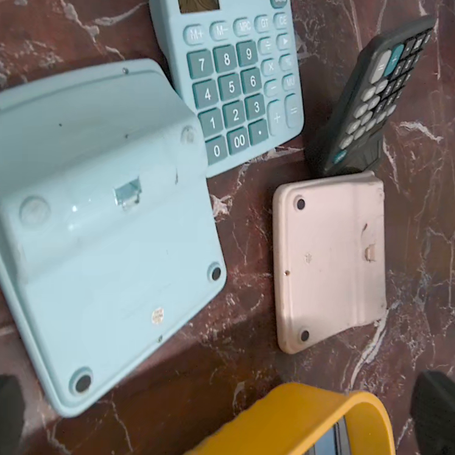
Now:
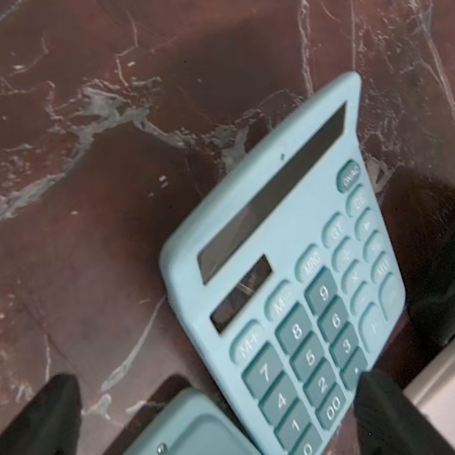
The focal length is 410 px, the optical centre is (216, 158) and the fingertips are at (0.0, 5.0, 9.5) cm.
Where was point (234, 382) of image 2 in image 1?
[181, 54]
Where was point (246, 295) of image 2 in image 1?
[201, 8]
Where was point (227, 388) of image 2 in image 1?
[175, 55]
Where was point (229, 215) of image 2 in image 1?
out of view
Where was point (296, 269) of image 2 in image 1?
[235, 23]
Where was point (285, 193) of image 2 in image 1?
out of view
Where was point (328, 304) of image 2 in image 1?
[250, 67]
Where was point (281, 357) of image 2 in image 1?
[213, 69]
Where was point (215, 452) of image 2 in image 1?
[157, 89]
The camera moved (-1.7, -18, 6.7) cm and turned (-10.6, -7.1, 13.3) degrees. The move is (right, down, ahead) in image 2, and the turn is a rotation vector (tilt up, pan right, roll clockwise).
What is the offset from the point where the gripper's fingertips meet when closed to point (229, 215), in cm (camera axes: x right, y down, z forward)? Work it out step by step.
Same point in image 1: out of view, so can't triangulate
Estimated depth ≈ 14.2 cm
Right of the camera = (x - centre x) × depth / focal length = (229 - 216) × 14.2 / 410 = 0.5 cm
Down from the camera = (y - centre y) × depth / focal length = (215 - 158) × 14.2 / 410 = 2.0 cm
From the fingertips = (right, down, depth) - fingertips = (0.5, 2.0, 14.2) - (0.0, 5.0, 9.5) = (0.5, -3.0, 4.7) cm
Between the fingers? no
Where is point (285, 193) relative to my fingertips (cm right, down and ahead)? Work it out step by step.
Same point in image 1: out of view, so can't triangulate
Estimated depth ≈ 17.0 cm
Right of the camera = (x - centre x) × depth / focal length = (285 - 216) × 17.0 / 410 = 2.9 cm
Down from the camera = (y - centre y) × depth / focal length = (193 - 158) × 17.0 / 410 = 1.5 cm
From the fingertips = (right, down, depth) - fingertips = (2.9, 1.5, 17.0) - (0.0, 5.0, 9.5) = (2.9, -3.5, 7.5) cm
Between the fingers? no
